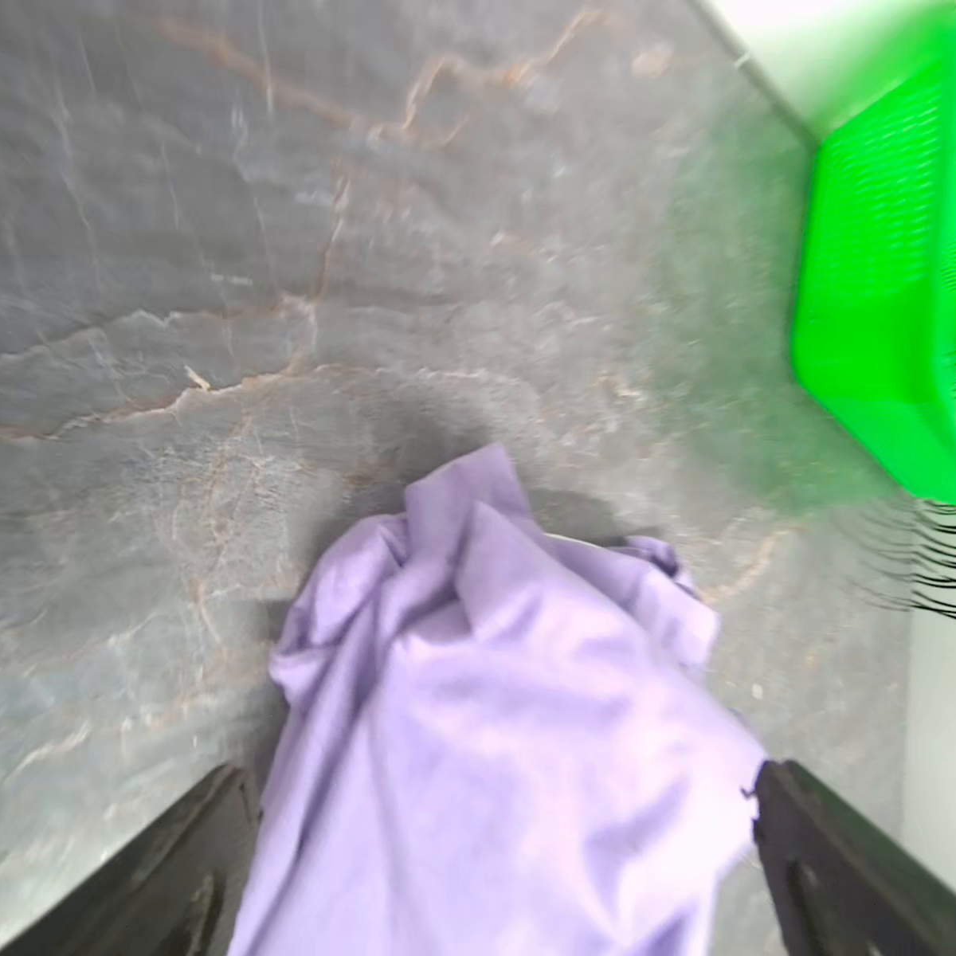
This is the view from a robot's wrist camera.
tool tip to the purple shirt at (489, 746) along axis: 0.060 m.
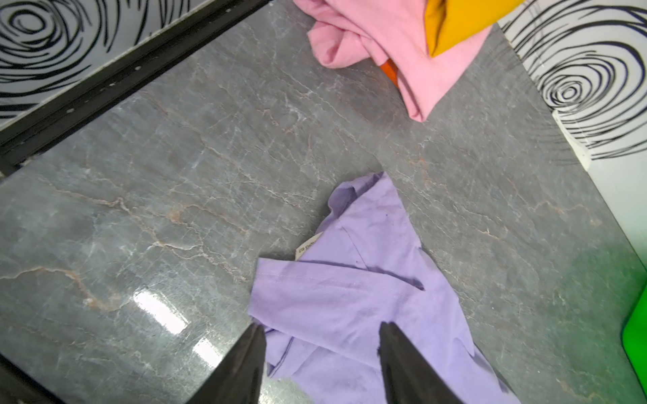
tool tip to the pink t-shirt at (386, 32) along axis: 0.224 m.
